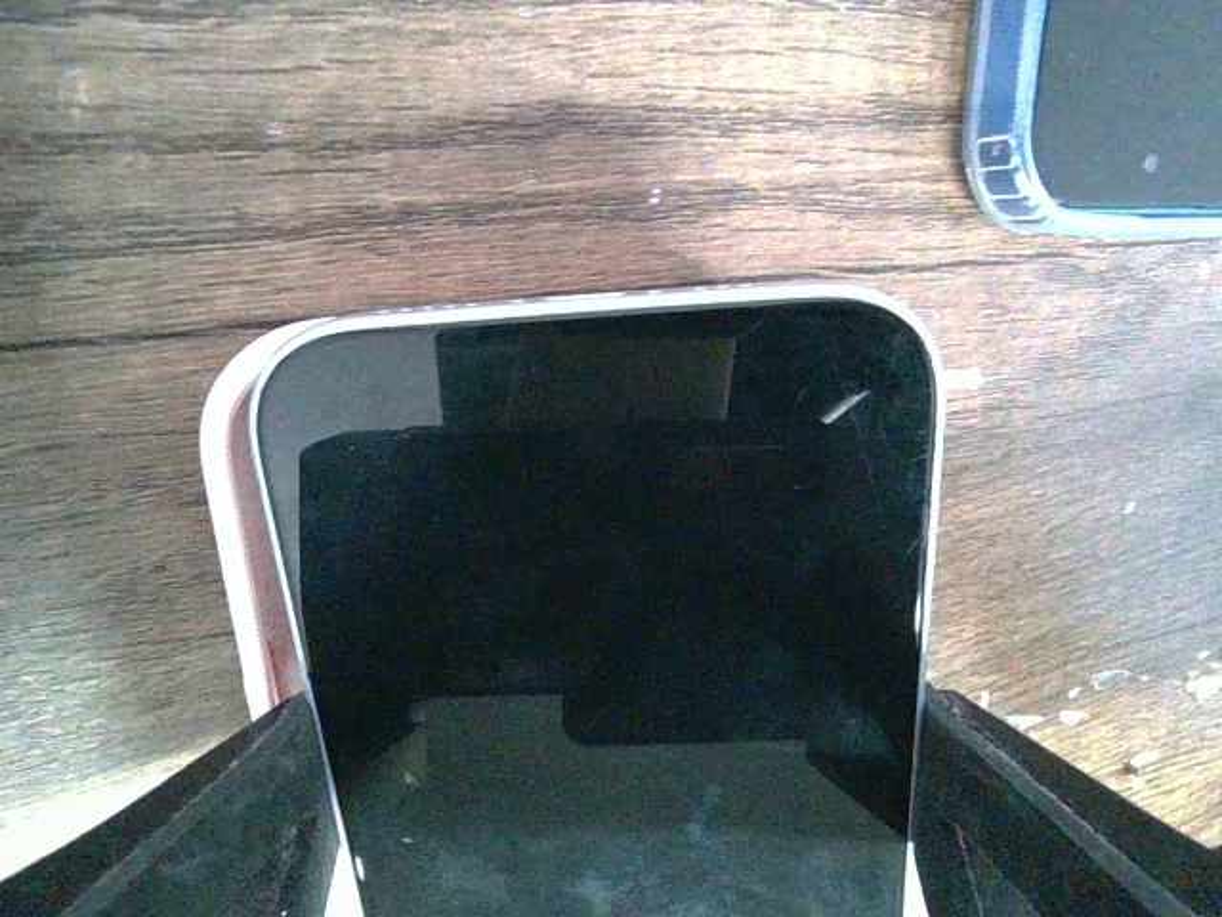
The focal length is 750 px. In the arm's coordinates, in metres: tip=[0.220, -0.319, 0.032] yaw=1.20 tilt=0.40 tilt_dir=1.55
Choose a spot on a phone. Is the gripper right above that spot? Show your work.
Phone: pixel (1093, 125)
Going straight down, the gripper lands at: (623, 737)
Offset right in the picture ≈ 0.080 m
Offset up in the picture ≈ 0.076 m
Picture right, in the arm's axes = (cos(yaw), sin(yaw)) = (cos(1.20), sin(1.20)) = (0.362, 0.932)
Picture up, in the arm's axes = (-sin(yaw), cos(yaw)) = (-0.932, 0.362)
Move = offset right * picture right + offset up * picture up = 0.080 * (0.362, 0.932) + 0.076 * (-0.932, 0.362) = (-0.042, 0.102) m
Goal = tip + move = (0.220, -0.319) + (-0.042, 0.102) = (0.178, -0.217) m
Distance to move = sqrt((-0.042)^2 + 0.102^2) = 0.110 m
Lined up (within 0.02 m)? 0.110 >= 0.02, so no
